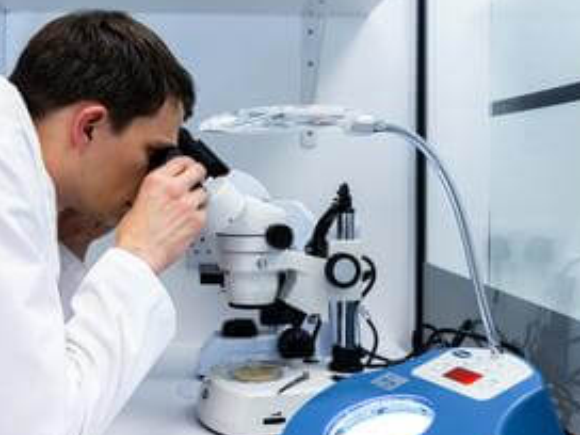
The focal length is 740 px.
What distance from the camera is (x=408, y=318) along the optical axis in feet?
5.44

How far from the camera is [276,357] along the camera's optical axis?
1.24 m

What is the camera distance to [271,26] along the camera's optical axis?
1.57 metres

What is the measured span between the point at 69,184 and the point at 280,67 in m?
0.69

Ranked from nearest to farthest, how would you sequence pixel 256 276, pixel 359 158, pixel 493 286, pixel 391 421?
pixel 391 421, pixel 256 276, pixel 493 286, pixel 359 158

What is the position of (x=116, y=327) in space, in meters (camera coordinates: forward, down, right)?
(0.87, 0.13, -0.21)

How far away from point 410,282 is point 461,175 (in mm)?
282

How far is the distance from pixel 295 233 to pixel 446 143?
52 centimetres

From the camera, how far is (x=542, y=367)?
1153 mm

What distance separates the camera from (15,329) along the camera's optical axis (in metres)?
0.75

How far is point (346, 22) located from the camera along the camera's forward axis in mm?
1589

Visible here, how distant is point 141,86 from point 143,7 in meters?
0.55

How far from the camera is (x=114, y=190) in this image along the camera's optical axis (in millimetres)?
1056

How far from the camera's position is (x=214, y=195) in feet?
3.59

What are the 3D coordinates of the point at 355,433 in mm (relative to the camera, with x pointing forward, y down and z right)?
(799, 226, 66)

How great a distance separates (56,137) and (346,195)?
1.49 feet

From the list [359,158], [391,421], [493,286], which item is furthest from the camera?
[359,158]

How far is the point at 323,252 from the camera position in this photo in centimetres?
116

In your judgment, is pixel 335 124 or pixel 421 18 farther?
pixel 421 18

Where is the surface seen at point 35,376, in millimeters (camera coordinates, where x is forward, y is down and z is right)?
(758, 164, -265)

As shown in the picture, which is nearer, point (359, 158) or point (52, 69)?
point (52, 69)

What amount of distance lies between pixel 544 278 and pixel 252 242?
48 centimetres

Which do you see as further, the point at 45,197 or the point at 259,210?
the point at 259,210
